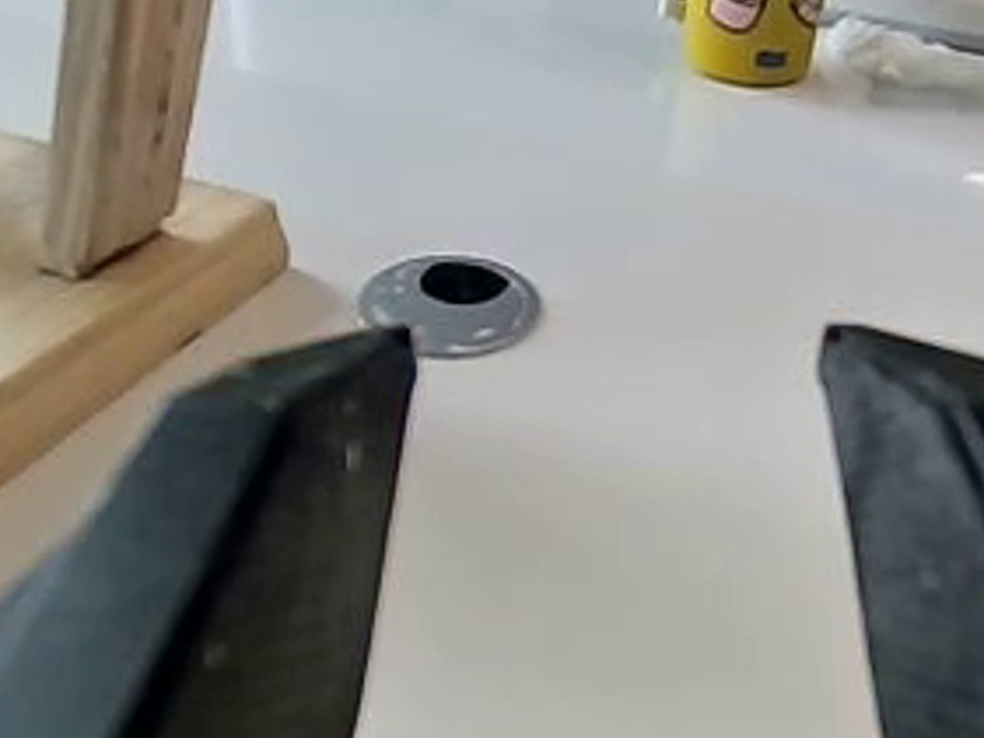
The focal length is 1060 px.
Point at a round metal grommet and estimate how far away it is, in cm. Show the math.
Pixel: (467, 306)
Opposite edges: (358, 307), (541, 307)
Span in pixels = 541 - 358 = 183 px
Actual span ≈ 5.8 cm
Depth = focal length · actual span / span in pixels = 1060 · 5.8 / 183 = 33.6 cm
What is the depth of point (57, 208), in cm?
28.2
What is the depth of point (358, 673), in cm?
8.6
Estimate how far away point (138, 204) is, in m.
0.297
